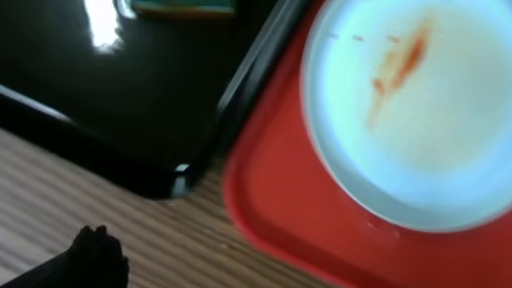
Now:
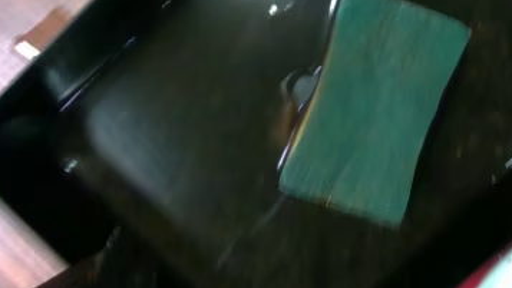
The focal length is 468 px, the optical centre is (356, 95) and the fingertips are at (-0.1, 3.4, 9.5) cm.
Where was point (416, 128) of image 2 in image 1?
out of view
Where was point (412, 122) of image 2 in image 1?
out of view
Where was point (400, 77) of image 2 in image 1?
out of view
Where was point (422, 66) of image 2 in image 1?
out of view
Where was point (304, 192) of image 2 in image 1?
[151, 3]
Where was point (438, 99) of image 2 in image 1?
out of view
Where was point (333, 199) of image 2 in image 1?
[174, 5]
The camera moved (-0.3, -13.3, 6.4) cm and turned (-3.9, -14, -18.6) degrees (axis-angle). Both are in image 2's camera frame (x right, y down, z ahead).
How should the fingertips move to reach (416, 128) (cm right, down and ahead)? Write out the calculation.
Same point in image 1: out of view, so can't triangulate
Depth by eye ≈ 19.8 cm
Right of the camera = (x − centre x) × depth ÷ focal length = (416 − 356) × 19.8 ÷ 468 = 2.5 cm
Down from the camera = (y − centre y) × depth ÷ focal length = (128 − 95) × 19.8 ÷ 468 = 1.4 cm
From the fingertips = (right, down, depth) − fingertips = (2.5, 1.4, 19.8) − (-0.1, 3.4, 9.5) = (2.6, -2.0, 10.3) cm
Is that point where the fingertips would close? no
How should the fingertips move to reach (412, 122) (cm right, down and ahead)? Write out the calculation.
Same point in image 1: out of view, so can't triangulate
Depth by eye ≈ 19.8 cm
Right of the camera = (x − centre x) × depth ÷ focal length = (412 − 356) × 19.8 ÷ 468 = 2.4 cm
Down from the camera = (y − centre y) × depth ÷ focal length = (122 − 95) × 19.8 ÷ 468 = 1.1 cm
From the fingertips = (right, down, depth) − fingertips = (2.4, 1.1, 19.8) − (-0.1, 3.4, 9.5) = (2.5, -2.3, 10.3) cm
Is that point where the fingertips would close? no
